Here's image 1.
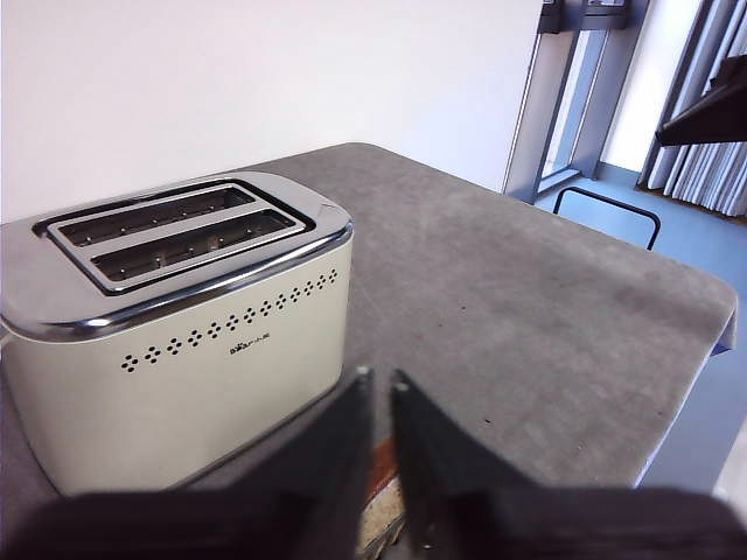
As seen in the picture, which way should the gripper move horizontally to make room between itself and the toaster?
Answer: right
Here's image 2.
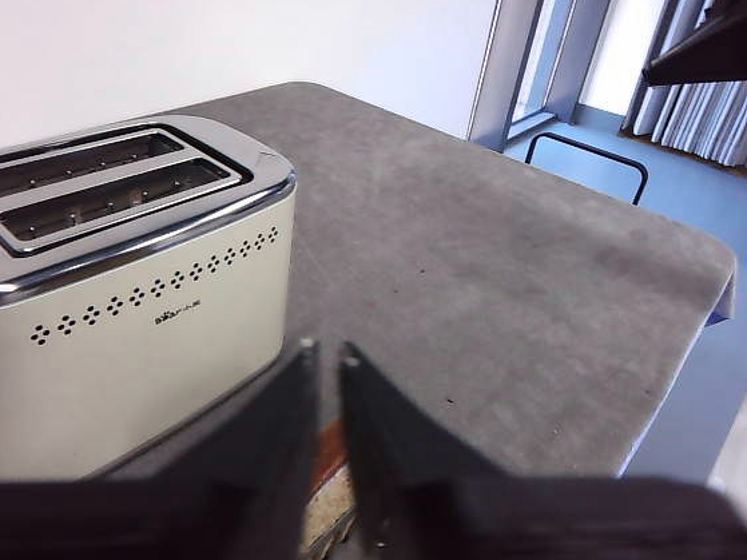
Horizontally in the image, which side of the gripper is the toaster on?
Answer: left
